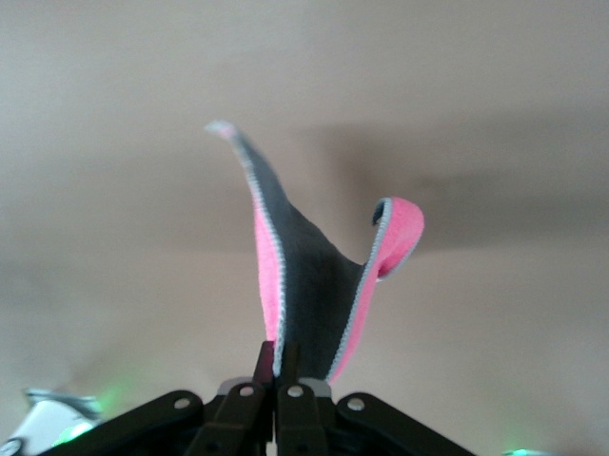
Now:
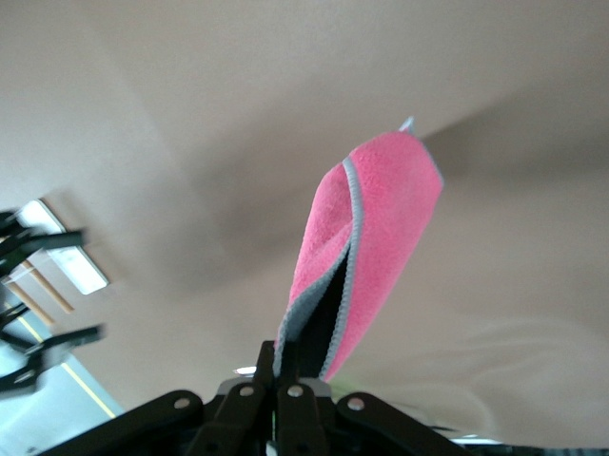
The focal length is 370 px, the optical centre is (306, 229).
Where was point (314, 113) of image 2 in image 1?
[129, 205]
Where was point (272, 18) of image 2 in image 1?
[105, 117]
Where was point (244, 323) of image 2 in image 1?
[36, 351]
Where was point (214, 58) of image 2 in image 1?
[46, 123]
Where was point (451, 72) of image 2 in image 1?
[241, 220]
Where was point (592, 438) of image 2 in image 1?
out of view
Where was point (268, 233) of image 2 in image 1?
[73, 283]
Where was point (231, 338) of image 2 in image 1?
[21, 361]
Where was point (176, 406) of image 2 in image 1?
on the gripper
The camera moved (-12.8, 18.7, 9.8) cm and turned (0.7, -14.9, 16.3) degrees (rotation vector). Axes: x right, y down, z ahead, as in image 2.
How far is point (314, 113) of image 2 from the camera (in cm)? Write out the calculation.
Match in image 1: (129, 205)
Lens distortion: small
With the camera's turn undone = (129, 205) rotated by (-0.7, 14.9, -16.3) degrees = (236, 245)
Disparity in y = 245 - 113 = 132 px
Pixels from centre = 245 - 229 = 16 px
Depth = (focal length · move down - pixels from centre · move ahead) / disparity = (370 · 18.7 - 16 · 9.8) / 132 = (6919 - 156.8) / 132 = 6762.2 / 132 = 51.2 cm
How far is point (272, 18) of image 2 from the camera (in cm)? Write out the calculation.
Match in image 1: (105, 117)
Lens distortion: small
With the camera's turn undone = (105, 117) rotated by (-0.7, 14.9, -16.3) degrees = (196, 175)
Disparity in y = 175 - 18 = 157 px
Pixels from centre = 175 - 229 = -54 px
Depth = (focal length · move down - pixels from centre · move ahead) / disparity = (370 · 18.7 - (-54) · 9.8) / 157 = (6919 - (-529.2)) / 157 = 7448.2 / 157 = 47.4 cm
